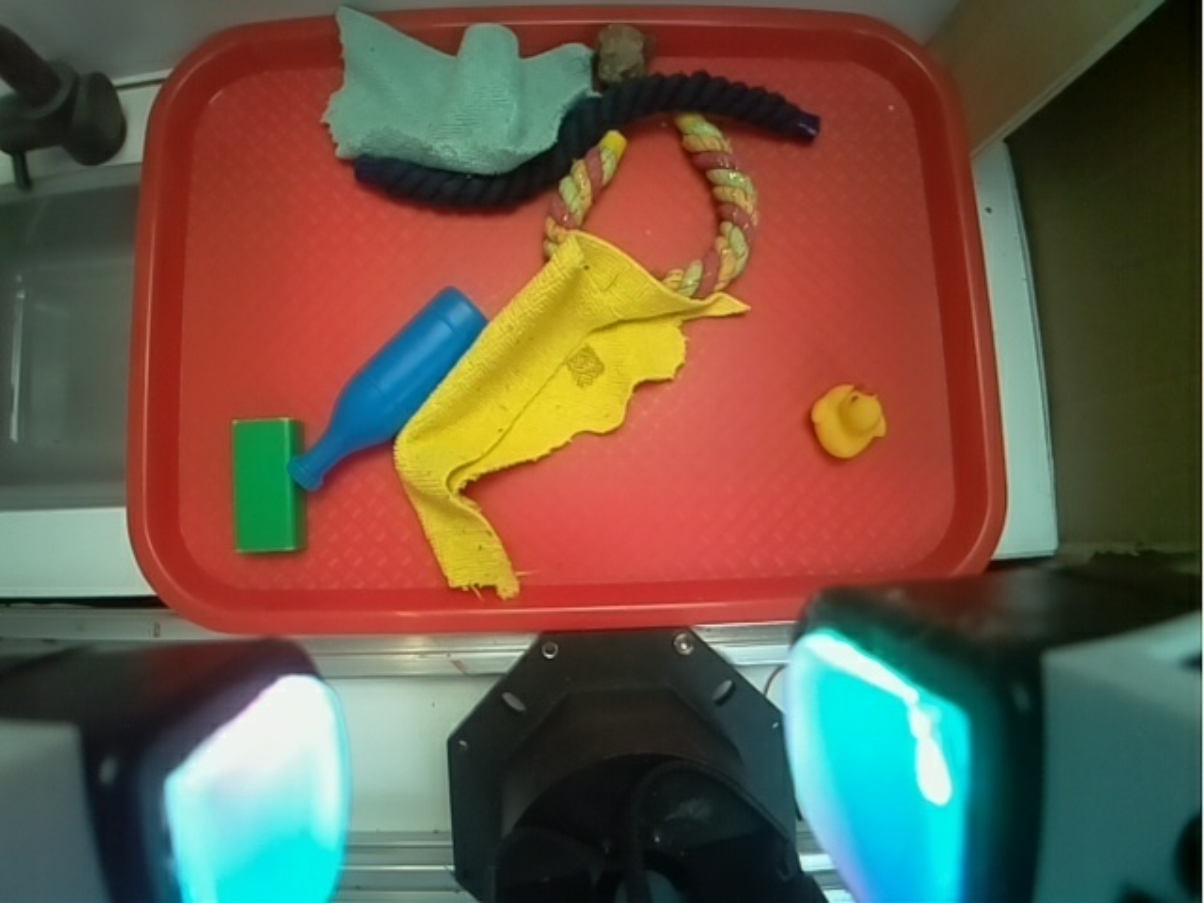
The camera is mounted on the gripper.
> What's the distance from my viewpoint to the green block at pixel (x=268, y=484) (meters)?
0.271
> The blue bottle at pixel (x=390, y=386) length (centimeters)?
11.0
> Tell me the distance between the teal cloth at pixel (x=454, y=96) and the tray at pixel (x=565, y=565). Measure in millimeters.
223
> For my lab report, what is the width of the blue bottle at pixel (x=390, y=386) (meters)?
0.030
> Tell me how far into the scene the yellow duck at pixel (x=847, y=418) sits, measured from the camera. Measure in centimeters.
28.1
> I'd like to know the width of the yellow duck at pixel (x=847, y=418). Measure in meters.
0.032
